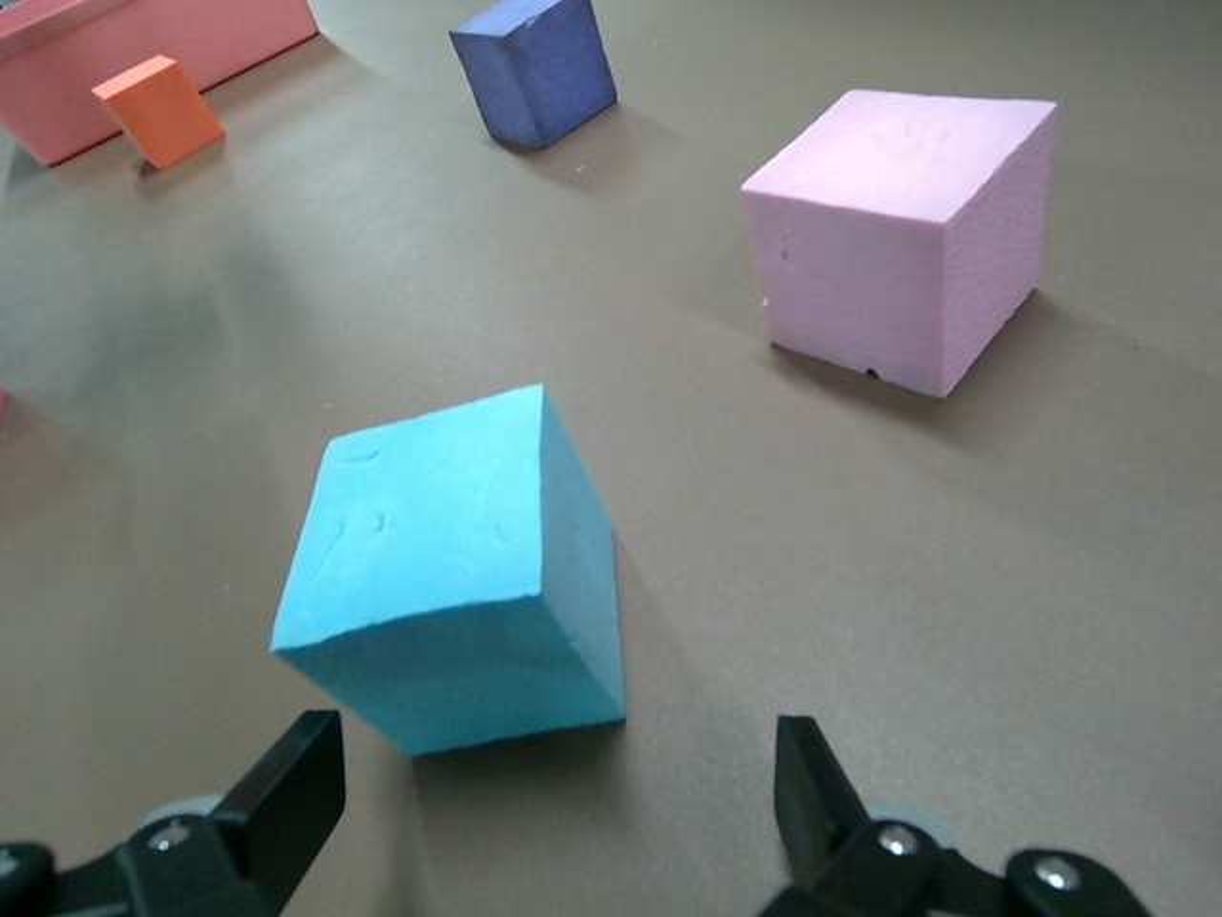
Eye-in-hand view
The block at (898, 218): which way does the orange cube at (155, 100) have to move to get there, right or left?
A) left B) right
B
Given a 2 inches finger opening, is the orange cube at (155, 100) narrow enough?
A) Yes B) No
B
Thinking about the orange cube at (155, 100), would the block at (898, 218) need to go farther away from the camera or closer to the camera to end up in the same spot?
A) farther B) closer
A
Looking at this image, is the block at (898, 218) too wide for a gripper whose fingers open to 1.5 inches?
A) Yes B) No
A
